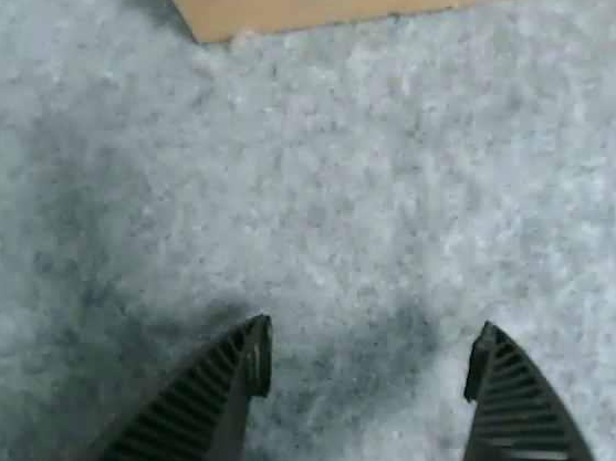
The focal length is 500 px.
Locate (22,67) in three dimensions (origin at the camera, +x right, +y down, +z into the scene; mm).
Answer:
(-98, -56, 173)

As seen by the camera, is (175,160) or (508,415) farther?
(175,160)

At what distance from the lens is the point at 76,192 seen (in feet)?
0.518

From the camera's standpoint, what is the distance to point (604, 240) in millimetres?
133

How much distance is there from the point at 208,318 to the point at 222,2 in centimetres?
9.2

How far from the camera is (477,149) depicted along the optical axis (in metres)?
0.143

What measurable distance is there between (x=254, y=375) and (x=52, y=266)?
0.261 ft

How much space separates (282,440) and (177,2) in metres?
0.126

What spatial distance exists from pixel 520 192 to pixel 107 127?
127 mm

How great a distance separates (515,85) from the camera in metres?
0.147

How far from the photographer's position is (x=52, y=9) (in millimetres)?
177

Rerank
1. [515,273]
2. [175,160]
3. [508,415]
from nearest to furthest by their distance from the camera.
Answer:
1. [508,415]
2. [515,273]
3. [175,160]

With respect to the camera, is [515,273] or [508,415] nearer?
[508,415]

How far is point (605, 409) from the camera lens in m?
0.123

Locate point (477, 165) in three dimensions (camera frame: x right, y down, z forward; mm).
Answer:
(48, -19, 142)

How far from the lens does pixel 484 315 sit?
0.132m

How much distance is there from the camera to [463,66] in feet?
0.494

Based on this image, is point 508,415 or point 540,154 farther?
point 540,154

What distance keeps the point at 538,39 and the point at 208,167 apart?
106 millimetres

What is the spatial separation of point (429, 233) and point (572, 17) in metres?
0.080

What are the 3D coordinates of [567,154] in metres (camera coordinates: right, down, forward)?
(0.073, -0.021, 0.140)

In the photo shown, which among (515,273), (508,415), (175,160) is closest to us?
(508,415)

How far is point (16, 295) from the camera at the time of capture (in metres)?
0.153
